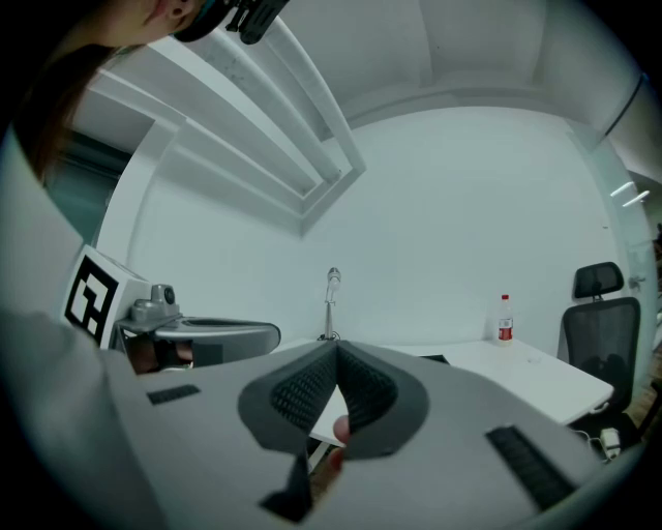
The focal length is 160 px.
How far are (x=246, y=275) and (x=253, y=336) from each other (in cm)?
70.3

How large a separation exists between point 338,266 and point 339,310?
0.872 feet

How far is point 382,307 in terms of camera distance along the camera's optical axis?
0.809 metres

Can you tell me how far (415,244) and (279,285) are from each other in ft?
2.635

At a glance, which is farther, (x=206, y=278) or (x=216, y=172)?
(x=216, y=172)

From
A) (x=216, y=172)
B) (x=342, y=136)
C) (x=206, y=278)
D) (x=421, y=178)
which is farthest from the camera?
(x=421, y=178)

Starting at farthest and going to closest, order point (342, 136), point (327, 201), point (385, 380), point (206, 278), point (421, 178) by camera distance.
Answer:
point (327, 201) > point (421, 178) > point (342, 136) > point (206, 278) > point (385, 380)

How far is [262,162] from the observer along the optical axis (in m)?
0.856

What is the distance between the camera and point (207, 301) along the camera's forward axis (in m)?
0.532

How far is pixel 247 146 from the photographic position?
736 mm

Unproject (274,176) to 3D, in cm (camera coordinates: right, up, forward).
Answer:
(-40.9, 60.0, 95.9)

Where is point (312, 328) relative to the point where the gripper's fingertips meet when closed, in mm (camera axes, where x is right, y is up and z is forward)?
(-131, -378, 873)

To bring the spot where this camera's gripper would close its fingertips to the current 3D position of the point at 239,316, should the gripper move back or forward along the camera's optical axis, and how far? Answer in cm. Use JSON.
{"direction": "forward", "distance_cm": 54.2}

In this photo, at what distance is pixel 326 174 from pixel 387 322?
1.040 metres

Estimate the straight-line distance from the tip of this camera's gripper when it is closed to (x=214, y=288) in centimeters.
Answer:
68.6

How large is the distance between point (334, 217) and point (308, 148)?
0.467 meters

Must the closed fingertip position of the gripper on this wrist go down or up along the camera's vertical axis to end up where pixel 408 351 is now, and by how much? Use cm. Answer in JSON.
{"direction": "down", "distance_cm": 35.9}

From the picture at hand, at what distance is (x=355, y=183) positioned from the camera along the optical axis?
1.005m

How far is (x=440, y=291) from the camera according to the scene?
0.691 meters

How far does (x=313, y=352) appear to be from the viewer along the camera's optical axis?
8.7cm

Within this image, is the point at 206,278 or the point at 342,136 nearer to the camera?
the point at 206,278

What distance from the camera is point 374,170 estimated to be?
3.132ft

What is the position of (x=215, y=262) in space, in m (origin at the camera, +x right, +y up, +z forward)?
(-0.518, 0.004, 0.589)

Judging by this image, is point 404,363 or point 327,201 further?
point 327,201

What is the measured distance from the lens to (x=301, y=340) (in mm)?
901

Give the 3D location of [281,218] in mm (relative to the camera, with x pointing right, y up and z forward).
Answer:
(-345, 295, 986)

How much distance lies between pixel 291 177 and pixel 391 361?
1.250 meters
